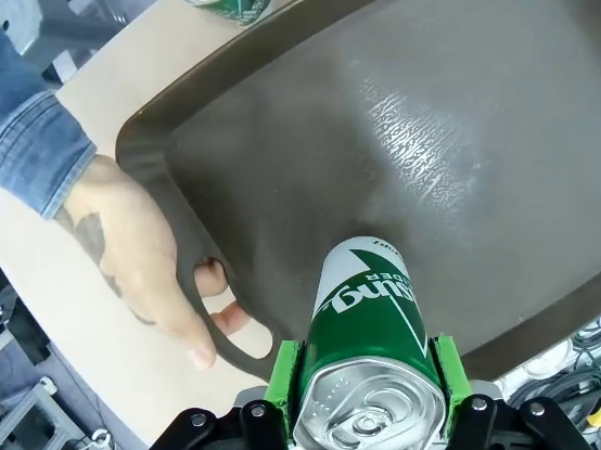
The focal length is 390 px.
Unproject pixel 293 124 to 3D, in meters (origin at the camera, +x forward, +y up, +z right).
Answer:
(0.260, 0.068, -0.005)

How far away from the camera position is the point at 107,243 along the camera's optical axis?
0.631 feet

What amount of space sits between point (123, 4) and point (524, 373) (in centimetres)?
156.7

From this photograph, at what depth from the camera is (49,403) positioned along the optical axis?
65.41 inches

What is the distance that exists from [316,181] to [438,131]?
9.1 cm

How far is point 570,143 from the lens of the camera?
24.5 centimetres

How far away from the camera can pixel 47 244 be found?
463 mm

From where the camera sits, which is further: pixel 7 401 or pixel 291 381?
pixel 7 401

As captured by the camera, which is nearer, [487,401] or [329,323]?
[487,401]

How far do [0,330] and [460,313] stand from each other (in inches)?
89.02

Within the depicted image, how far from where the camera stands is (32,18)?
742 mm

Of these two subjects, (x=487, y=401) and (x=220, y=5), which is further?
(x=220, y=5)

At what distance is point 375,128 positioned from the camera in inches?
10.08

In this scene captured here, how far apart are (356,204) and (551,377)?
660 millimetres

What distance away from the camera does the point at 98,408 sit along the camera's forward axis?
5.850ft

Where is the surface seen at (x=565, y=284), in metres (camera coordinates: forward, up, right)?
(0.273, -0.048, 0.220)

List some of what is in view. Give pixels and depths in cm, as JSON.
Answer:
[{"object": "can", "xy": [368, 334], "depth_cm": 11.8}, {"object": "tray floor", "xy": [416, 138], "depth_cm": 25.6}]

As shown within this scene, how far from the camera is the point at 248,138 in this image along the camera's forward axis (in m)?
0.265
